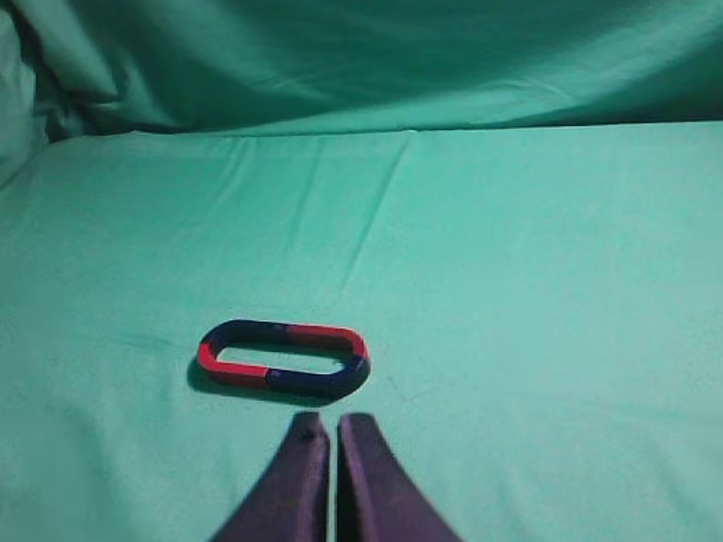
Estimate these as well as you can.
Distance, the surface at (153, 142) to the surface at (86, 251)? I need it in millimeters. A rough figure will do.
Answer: 252
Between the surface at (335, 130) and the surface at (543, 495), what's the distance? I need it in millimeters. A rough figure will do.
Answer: 558
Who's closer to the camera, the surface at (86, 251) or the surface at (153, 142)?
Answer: surface at (86, 251)
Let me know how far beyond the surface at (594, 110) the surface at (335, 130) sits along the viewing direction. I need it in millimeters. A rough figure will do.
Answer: 138
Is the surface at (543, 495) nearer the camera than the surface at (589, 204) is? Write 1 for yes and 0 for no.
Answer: 1
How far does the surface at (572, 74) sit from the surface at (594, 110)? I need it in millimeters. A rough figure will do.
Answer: 46
